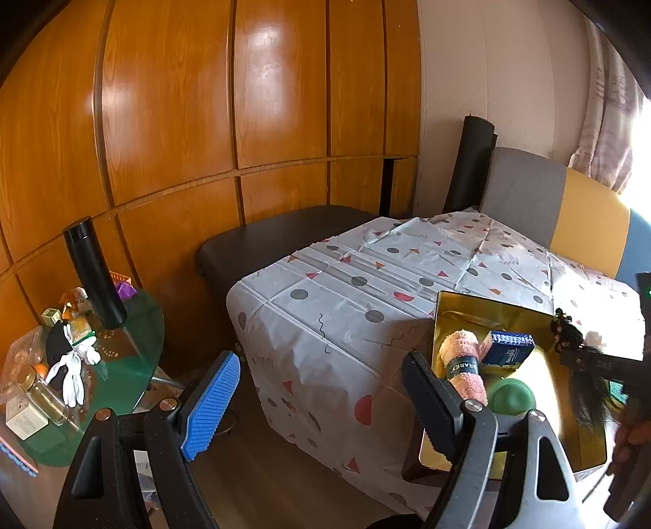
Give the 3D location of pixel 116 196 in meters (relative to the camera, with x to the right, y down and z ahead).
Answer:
(-0.533, -0.230, 0.464)

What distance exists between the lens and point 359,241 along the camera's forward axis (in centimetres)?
62.5

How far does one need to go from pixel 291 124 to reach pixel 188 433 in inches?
35.03

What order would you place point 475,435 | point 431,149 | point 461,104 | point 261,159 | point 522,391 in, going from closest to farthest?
point 475,435 → point 522,391 → point 261,159 → point 461,104 → point 431,149

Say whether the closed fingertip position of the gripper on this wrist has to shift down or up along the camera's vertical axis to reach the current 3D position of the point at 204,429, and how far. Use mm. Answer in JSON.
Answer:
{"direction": "down", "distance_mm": 17}

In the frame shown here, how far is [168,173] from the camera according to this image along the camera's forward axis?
544 mm

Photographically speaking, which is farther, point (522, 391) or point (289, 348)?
point (289, 348)

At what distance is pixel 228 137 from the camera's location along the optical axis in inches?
24.05

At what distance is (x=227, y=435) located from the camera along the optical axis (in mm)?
649

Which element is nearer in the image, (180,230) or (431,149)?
(180,230)

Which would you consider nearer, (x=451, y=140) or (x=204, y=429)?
(x=204, y=429)

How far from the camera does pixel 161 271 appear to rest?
2.113ft

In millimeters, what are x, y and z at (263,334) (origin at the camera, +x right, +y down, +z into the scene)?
(-88, 78, 377)

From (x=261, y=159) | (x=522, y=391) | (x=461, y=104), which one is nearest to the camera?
(x=522, y=391)

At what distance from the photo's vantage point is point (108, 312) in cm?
33.9

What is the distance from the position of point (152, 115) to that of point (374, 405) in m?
0.785

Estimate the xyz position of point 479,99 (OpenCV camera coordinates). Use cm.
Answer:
(86.8, -101.3, 87.0)

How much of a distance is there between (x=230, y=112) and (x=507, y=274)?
0.872 meters

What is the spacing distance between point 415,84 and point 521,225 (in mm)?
990

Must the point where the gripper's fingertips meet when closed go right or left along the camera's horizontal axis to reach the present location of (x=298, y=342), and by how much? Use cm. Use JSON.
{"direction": "left", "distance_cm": 3.1}

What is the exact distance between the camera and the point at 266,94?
61.0cm

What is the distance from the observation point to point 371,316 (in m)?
0.392

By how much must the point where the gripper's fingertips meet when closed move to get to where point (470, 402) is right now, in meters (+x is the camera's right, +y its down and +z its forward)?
(0.053, 0.007, -0.062)

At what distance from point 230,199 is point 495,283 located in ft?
2.501

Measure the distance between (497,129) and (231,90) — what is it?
1.283m

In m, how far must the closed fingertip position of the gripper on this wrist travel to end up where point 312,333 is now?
0.231

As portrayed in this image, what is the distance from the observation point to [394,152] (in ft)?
3.802
